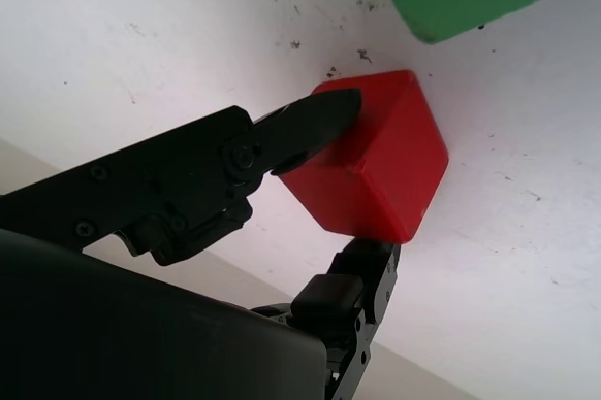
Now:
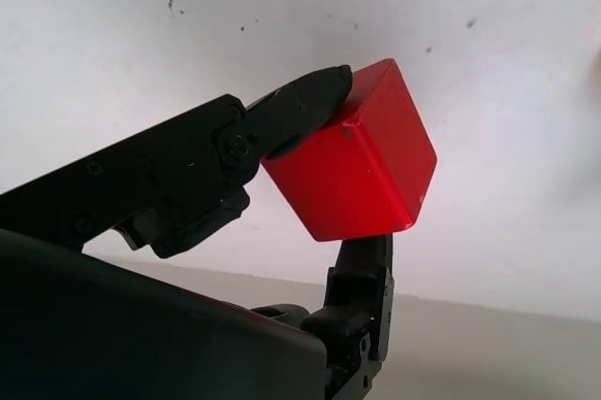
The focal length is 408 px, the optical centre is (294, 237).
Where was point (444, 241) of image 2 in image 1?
[560, 392]
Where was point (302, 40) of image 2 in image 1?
[465, 188]
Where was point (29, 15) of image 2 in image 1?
[184, 73]
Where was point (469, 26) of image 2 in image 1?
out of view
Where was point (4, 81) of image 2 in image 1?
[151, 111]
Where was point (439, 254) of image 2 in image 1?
[547, 396]
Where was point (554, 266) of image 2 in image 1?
out of view
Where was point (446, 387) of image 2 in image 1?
out of view
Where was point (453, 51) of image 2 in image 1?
out of view
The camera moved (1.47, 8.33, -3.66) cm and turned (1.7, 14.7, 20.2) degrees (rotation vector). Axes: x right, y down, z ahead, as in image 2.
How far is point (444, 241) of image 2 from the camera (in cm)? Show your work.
In image 1: (560, 392)
Lens distortion: small
With the camera's turn undone = (560, 392) rotated by (-1.7, -14.7, -20.2) degrees = (466, 312)
Shift in y = 312 - 241 = 71 px
Pixels from centre = 312 - 237 = 75 px
Depth = (focal length · move down - pixels from centre · move ahead) / shift = (408 · 8.33 - 75 · (-3.66)) / 71 = (3398.64 - (-274.5)) / 71 = 3673.14 / 71 = 51.7 cm
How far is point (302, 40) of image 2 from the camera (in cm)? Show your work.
In image 1: (465, 188)
Lens distortion: small
With the camera's turn undone = (465, 188) rotated by (-1.7, -14.7, -20.2) degrees = (330, 168)
Shift in y = 168 - 40 = 128 px
Pixels from centre = 168 - 237 = -69 px
Depth = (focal length · move down - pixels from centre · move ahead) / shift = (408 · 8.33 - (-69) · (-3.66)) / 128 = (3398.64 - 252.54) / 128 = 3146.1 / 128 = 24.6 cm
